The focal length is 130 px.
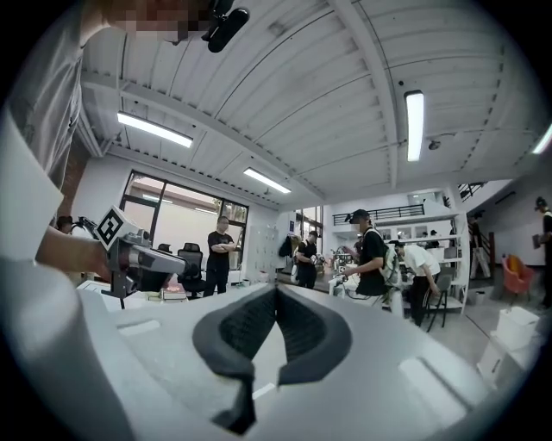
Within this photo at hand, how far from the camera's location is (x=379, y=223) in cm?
244.1

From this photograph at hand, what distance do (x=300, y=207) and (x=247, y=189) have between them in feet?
6.138

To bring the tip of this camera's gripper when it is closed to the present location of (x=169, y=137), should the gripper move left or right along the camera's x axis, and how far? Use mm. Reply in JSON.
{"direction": "left", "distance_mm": 1511}

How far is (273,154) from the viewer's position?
2.304m

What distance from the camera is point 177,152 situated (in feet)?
7.073

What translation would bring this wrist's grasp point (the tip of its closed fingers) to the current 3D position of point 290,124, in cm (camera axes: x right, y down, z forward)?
(18.5, -142.2, 151.3)

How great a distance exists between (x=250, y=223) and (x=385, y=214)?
7152 millimetres

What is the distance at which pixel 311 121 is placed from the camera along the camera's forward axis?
1.523 metres

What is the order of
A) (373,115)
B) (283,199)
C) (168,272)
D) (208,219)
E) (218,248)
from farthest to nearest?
(283,199), (208,219), (218,248), (373,115), (168,272)

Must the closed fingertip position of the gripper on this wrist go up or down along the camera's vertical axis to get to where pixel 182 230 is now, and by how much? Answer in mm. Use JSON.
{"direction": "down", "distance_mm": 232}

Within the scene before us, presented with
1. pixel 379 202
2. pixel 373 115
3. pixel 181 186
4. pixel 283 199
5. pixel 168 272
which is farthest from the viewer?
pixel 379 202

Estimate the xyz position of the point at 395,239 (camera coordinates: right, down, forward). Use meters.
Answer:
(2.305, 0.381, 2.024)

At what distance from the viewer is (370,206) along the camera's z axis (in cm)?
660.3

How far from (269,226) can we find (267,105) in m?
3.511

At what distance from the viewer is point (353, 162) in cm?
225.6

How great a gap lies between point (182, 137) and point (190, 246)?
194.2 cm

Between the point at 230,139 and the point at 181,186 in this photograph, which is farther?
the point at 181,186

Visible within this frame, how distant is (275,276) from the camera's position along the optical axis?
163.23 inches

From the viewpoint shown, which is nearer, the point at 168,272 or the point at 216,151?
the point at 168,272

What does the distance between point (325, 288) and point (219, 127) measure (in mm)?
4131

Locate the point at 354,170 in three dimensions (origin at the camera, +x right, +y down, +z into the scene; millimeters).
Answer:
(1653, -1076, 2489)

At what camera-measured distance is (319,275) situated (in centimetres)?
455.8

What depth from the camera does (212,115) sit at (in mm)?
1444

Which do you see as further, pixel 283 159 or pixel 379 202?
pixel 379 202

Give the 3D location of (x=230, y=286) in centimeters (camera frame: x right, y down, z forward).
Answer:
(-135.0, 192.1, 337.6)

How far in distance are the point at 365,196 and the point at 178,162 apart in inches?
188.52

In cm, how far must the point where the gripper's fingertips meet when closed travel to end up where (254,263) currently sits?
381.0
